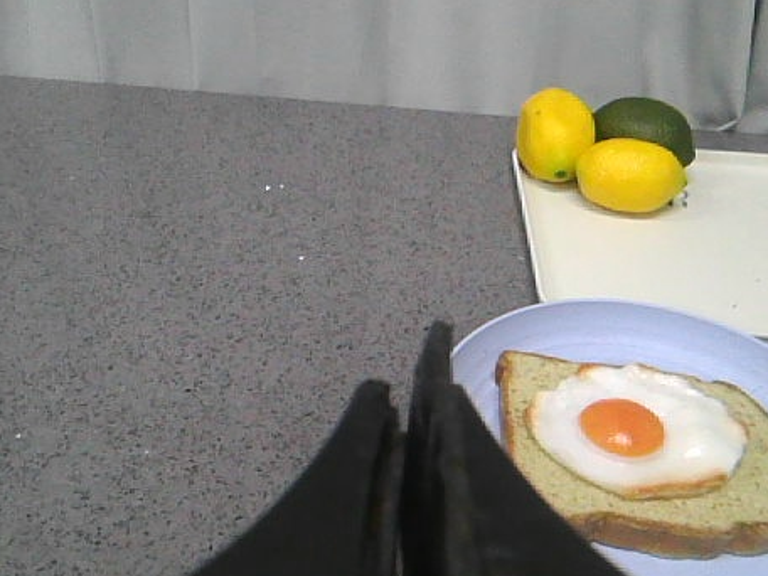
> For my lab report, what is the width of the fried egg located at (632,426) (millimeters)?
90 mm.
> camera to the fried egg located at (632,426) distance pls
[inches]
15.7 in.
